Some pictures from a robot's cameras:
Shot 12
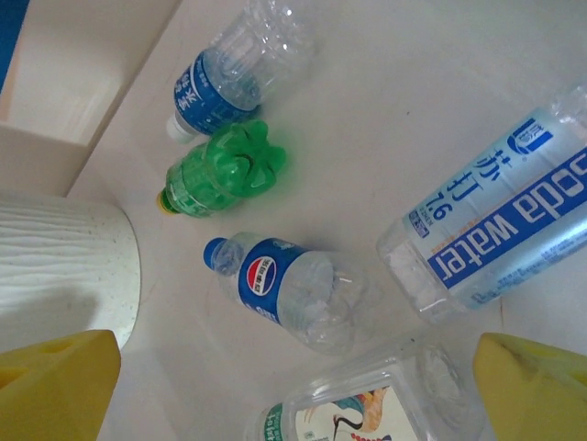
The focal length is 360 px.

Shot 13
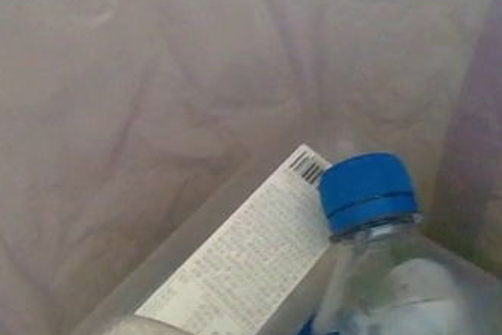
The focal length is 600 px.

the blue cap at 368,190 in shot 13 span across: 1.1 in.
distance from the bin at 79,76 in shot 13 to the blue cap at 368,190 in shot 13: 4.2 in.
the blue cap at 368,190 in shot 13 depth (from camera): 7.1 in.
